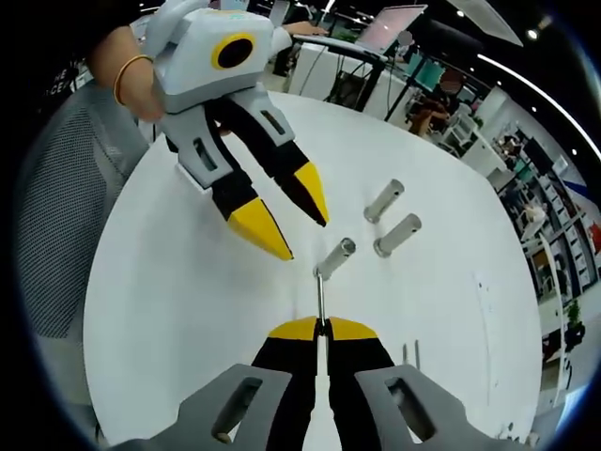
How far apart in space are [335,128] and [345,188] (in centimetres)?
17.8

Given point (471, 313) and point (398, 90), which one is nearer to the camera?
point (471, 313)

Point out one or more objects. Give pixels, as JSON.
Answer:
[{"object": "thin silver cotter pin", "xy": [319, 301]}]

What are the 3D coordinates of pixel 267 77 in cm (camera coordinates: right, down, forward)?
(-72.6, -238.8, 240.4)

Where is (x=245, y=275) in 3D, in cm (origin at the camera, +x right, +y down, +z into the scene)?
(-6.3, 4.3, 17.4)

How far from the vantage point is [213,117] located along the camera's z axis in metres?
0.12

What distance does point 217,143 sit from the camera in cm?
11.1

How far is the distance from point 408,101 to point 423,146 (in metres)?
1.86

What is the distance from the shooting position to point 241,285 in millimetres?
169

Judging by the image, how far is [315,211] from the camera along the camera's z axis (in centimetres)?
14.8

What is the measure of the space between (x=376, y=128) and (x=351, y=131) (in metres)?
0.10

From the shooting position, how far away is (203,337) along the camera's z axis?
13.2 cm

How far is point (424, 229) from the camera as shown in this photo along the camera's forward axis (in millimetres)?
287

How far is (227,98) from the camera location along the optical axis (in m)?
0.11

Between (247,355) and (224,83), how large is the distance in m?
0.21

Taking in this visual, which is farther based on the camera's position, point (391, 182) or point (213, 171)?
point (391, 182)

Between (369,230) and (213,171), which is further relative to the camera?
(369,230)

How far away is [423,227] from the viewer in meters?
0.29
